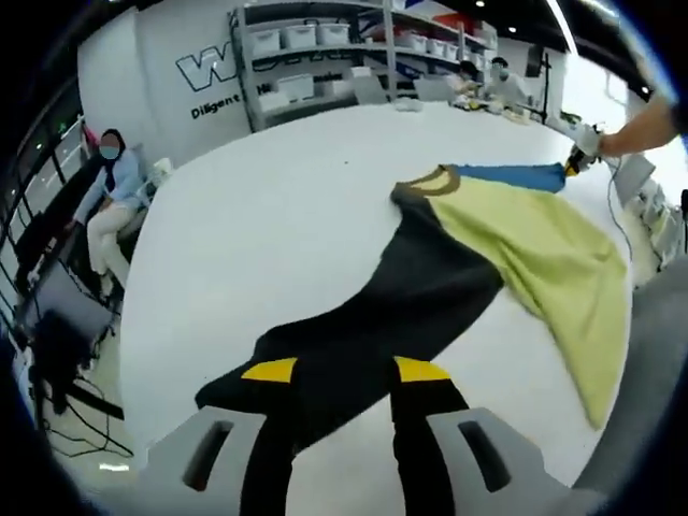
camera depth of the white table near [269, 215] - 32.6 cm
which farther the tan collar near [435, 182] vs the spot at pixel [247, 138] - The spot at pixel [247, 138]
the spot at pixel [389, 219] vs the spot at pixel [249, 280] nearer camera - The spot at pixel [249, 280]
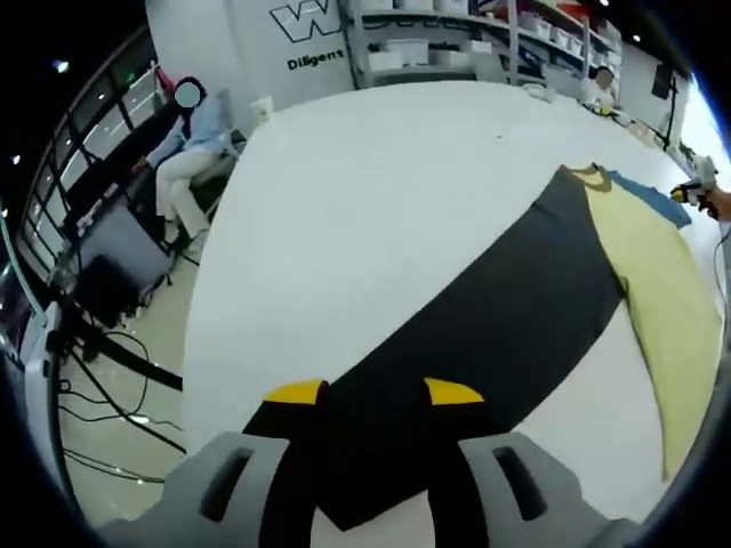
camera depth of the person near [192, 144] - 118.8 cm
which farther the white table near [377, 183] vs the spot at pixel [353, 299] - The white table near [377, 183]
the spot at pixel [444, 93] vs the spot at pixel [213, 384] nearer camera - The spot at pixel [213, 384]
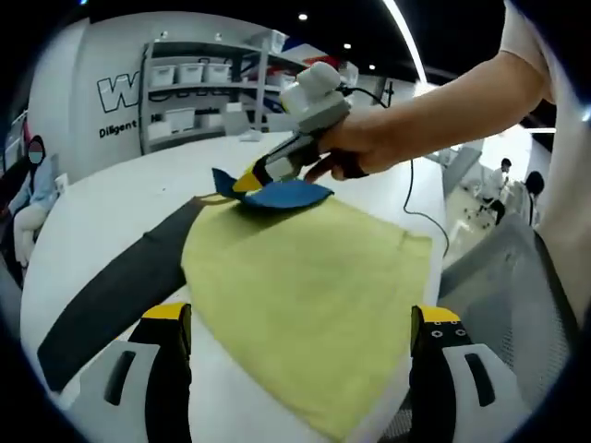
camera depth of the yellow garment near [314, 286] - 22.8 cm
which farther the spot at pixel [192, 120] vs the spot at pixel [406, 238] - The spot at pixel [192, 120]
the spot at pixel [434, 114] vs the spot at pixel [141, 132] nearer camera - The spot at pixel [434, 114]
